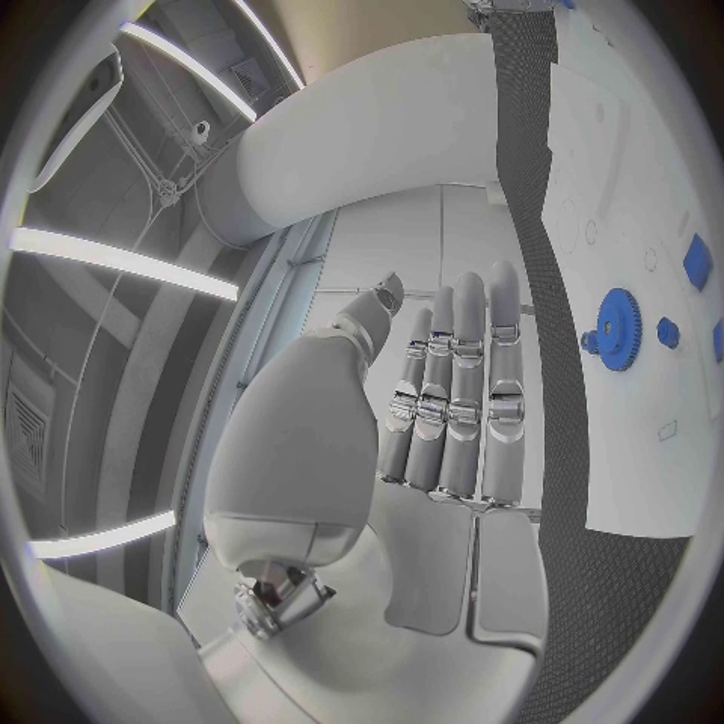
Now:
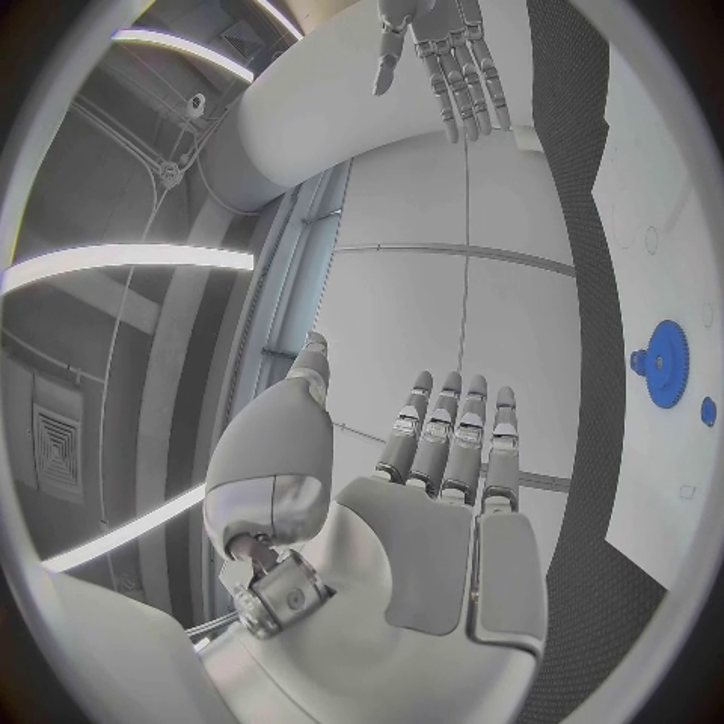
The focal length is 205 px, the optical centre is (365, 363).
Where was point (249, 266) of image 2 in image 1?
[233, 296]
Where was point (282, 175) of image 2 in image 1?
[273, 215]
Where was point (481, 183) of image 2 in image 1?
[456, 235]
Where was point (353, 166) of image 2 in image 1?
[339, 216]
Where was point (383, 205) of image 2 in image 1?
[364, 253]
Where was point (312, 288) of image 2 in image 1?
[292, 329]
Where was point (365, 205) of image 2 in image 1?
[347, 252]
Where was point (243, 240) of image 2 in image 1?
[229, 273]
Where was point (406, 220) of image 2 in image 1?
[384, 268]
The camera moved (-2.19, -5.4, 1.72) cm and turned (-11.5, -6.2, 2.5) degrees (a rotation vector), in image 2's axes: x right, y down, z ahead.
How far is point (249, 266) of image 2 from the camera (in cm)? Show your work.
Match in image 1: (233, 296)
Lens distortion: too large to triangulate
Depth by eye: about 133.0 cm
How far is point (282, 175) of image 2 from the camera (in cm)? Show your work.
Match in image 1: (273, 215)
Lens distortion: too large to triangulate
Depth by eye: about 132.4 cm
